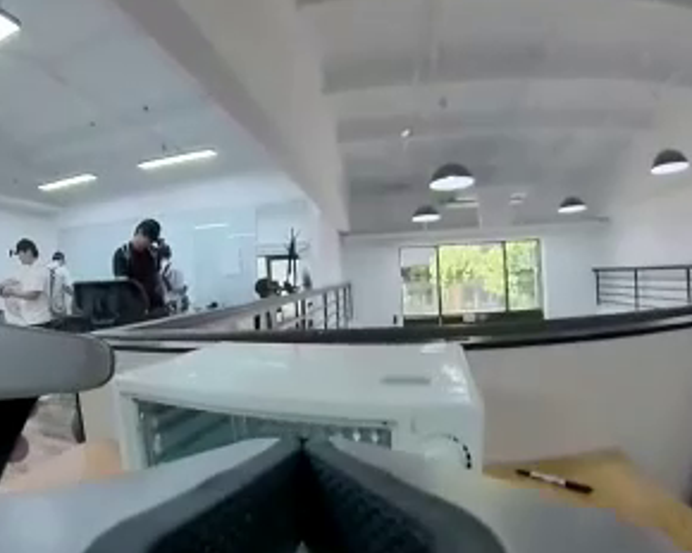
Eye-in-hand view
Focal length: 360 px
the oven located at 306,389 distance from viewpoint	0.34 m.
depth to the point at 583,110	4.41 m.
depth at the point at 141,389	0.37 m.
the point at 511,127 camera range	4.64 m.
the point at 285,411 vs the point at 592,337 closest	The point at 285,411.
measured distance the oven located at 306,389 to the point at 163,346	0.53 m.
